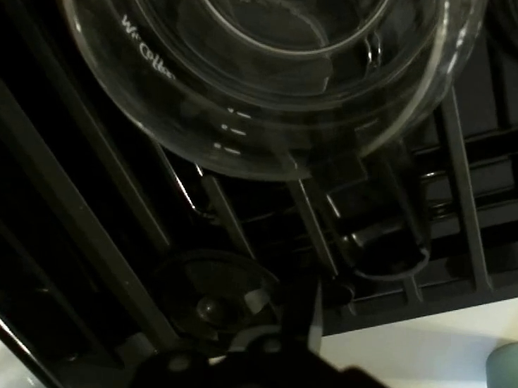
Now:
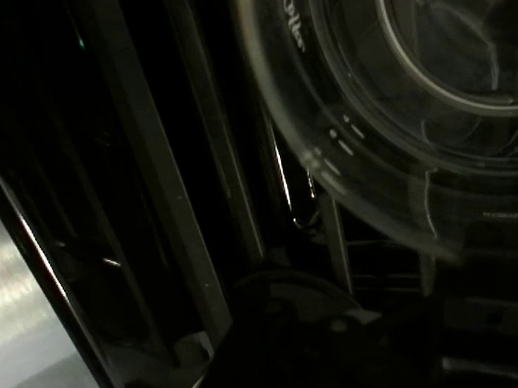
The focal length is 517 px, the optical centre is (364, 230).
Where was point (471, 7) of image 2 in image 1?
out of view
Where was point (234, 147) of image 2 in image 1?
[118, 154]
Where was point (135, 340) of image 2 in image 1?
[79, 354]
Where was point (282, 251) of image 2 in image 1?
[187, 237]
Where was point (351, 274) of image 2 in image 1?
[250, 242]
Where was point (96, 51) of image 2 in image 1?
out of view
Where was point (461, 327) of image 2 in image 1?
on the gripper
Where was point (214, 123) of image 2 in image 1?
[95, 136]
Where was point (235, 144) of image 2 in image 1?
[119, 151]
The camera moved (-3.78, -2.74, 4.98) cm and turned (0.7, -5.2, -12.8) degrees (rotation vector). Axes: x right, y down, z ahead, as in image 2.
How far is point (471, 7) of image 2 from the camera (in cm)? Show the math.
In image 1: out of view, so can't triangulate
Depth by eye ≈ 22.5 cm
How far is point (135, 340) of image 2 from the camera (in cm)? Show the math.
In image 1: (79, 354)
Lens distortion: small
Corrected for the turn = (79, 354) rotated by (-0.7, 5.2, 12.8) degrees = (117, 296)
Parallax in y = 296 − 340 = -44 px
Pixels from centre = 296 − 230 = 66 px
Depth = (focal length × move down − pixels from centre × move ahead) / parallax = (517 × (-2.74) − 66 × 4.98) / (-44) = (-1416.58 − 328.68) / (-44) = -1745.26 / (-44) = 39.7 cm
